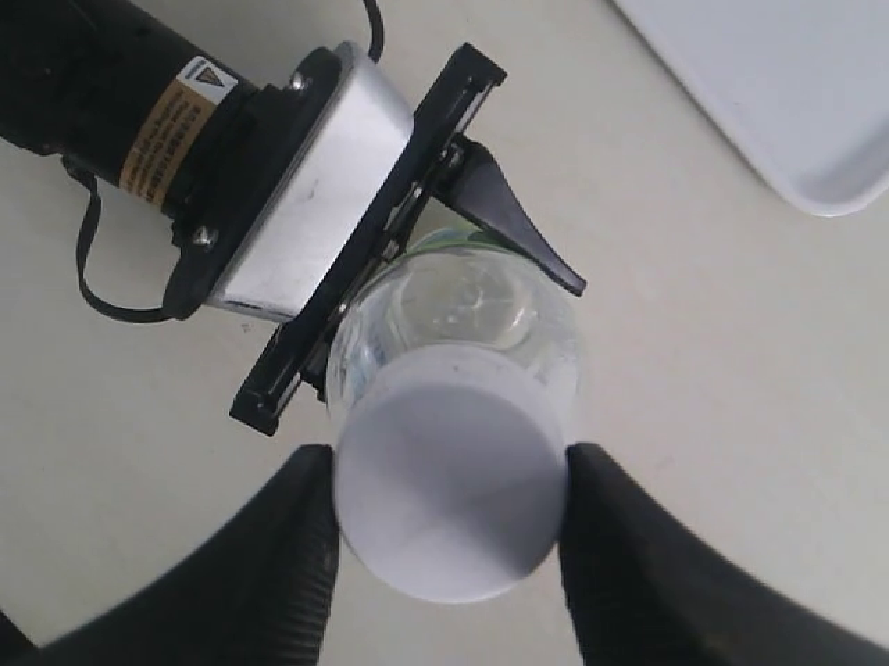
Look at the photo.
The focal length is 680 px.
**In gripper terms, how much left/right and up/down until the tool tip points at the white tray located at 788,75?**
17.5 cm right, 6.1 cm up.

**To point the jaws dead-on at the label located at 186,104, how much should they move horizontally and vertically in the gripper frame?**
8.6 cm left, 5.6 cm up.

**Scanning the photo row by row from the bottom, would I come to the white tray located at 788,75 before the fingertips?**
No.

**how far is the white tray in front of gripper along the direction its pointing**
26.3 cm.

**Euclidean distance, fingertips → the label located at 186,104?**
17.5 cm.

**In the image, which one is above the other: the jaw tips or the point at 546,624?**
The jaw tips.

